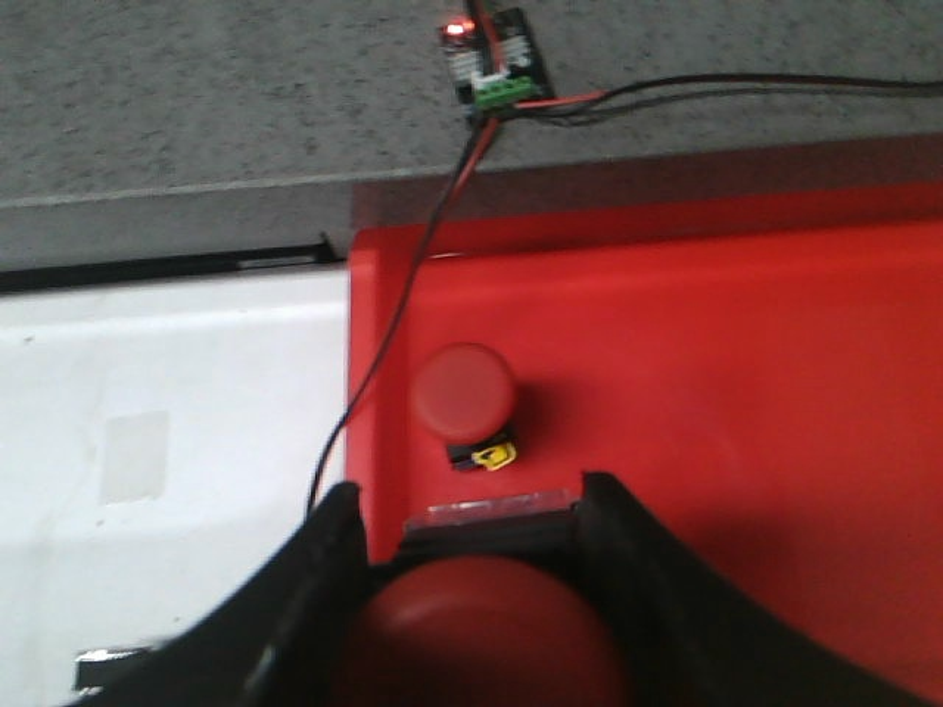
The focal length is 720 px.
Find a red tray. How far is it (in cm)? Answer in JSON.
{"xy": [731, 354], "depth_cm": 33.3}
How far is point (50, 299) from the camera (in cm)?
37.6
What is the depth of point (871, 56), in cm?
27.9
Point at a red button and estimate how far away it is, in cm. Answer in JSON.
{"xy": [463, 389], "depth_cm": 26.2}
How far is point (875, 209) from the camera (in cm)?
33.3
